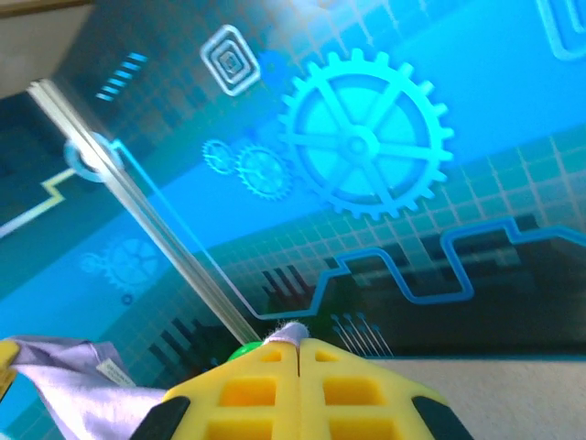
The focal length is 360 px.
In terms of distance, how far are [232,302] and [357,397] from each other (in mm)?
1010

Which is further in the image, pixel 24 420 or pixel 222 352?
pixel 222 352

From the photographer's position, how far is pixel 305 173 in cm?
66.5

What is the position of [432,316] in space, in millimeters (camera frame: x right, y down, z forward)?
(279, 187, 720)

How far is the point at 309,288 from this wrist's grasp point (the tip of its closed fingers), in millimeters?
763

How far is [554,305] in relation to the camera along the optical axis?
0.58 meters

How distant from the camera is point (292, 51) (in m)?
0.54

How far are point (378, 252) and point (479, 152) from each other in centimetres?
26.4

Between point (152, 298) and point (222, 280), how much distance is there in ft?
0.62

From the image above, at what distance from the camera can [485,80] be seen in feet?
1.48

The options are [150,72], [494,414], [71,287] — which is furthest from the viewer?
[71,287]

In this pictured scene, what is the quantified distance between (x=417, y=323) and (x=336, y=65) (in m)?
0.53

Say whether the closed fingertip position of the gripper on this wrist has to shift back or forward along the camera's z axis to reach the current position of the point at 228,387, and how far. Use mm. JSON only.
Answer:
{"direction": "back", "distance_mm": 24}

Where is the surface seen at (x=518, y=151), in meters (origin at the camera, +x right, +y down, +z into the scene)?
(0.303, -0.097, 0.480)

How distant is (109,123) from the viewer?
0.82m

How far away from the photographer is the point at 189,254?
988mm

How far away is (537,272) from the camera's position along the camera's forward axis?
1.855ft

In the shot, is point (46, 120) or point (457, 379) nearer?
point (457, 379)

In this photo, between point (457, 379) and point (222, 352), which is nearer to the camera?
point (457, 379)

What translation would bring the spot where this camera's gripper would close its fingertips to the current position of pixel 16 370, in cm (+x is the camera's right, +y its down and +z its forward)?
(-26.7, 10.6, 24.7)

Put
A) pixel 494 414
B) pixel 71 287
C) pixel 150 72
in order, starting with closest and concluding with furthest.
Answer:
1. pixel 494 414
2. pixel 150 72
3. pixel 71 287

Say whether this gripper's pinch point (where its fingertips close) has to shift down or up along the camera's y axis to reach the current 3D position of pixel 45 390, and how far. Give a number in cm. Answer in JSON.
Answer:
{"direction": "down", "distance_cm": 11.4}

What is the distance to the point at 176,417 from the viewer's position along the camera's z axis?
0.186 feet

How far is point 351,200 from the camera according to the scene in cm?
65.2

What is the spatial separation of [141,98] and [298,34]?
38.7 cm

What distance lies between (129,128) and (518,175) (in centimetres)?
76.9

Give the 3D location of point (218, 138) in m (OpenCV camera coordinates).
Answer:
(-0.151, -0.168, 0.710)
